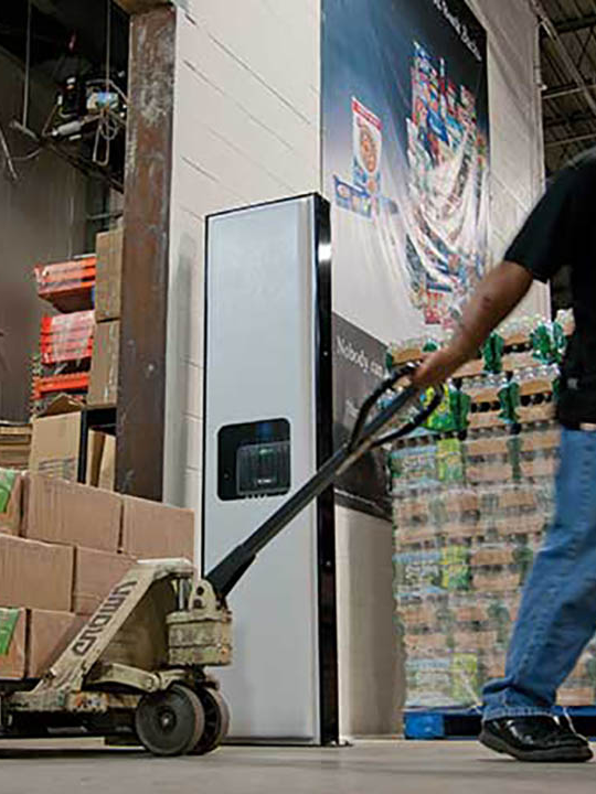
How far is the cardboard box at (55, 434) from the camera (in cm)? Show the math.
Edge pixels: (65, 398), (62, 477)
Physical span ≈ 36.3 cm
Span in the image = √((65 − 62)² + (477 − 398)²) = 79 px
Focal length ≈ 1280 px
Depth = focal length × physical span ÷ span in the image = 1280 × 36.3 ÷ 79 = 588.2 cm
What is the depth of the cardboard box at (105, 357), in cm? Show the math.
Edge pixels: (106, 321), (101, 406)
Physical span ≈ 39.1 cm
Span in the image = √((106 − 101)² + (406 − 321)²) = 85 px
Depth = focal length × physical span ÷ span in the image = 1280 × 39.1 ÷ 85 = 588.8 cm
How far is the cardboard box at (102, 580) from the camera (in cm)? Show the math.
Edge pixels: (87, 548), (87, 615)
Physical span ≈ 22.2 cm
Span in the image = 615 − 548 = 67 px
Depth = focal length × physical span ÷ span in the image = 1280 × 22.2 ÷ 67 = 424.1 cm
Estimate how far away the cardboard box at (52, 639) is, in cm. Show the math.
Edge pixels: (37, 609), (37, 678)
Physical span ≈ 21.4 cm
Span in the image = 678 − 609 = 69 px
Depth = focal length × physical span ÷ span in the image = 1280 × 21.4 ÷ 69 = 397.0 cm
